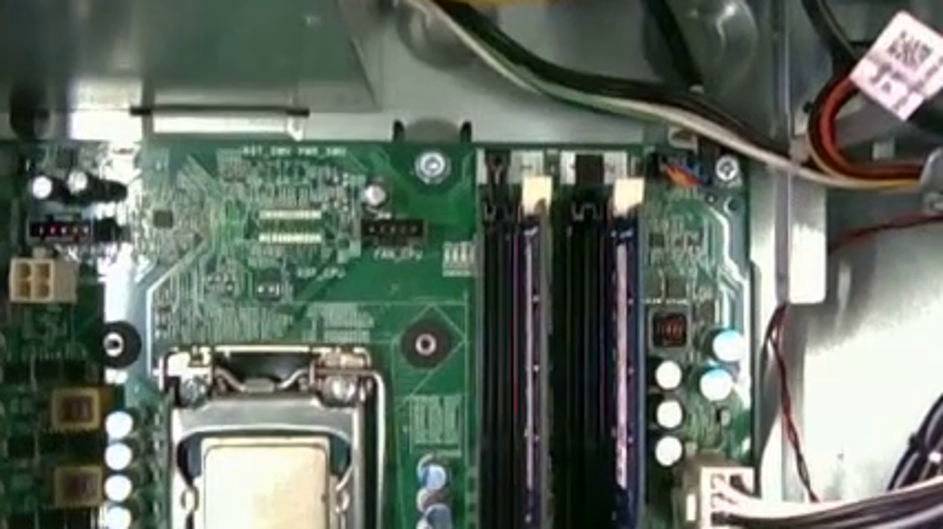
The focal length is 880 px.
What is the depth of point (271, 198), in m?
0.213
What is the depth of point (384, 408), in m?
0.210
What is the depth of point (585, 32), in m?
0.226
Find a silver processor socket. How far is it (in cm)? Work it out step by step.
Position in the image: (268, 505)
Edge pixels: (166, 501), (382, 491)
Apparent size = sqrt((382 - 166)^2 + (501 - 491)^2) = 216 px
True size ≈ 5.0 cm
Distance = focal length * true size / apparent size = 880 * 5.0 / 216 = 20.4 cm
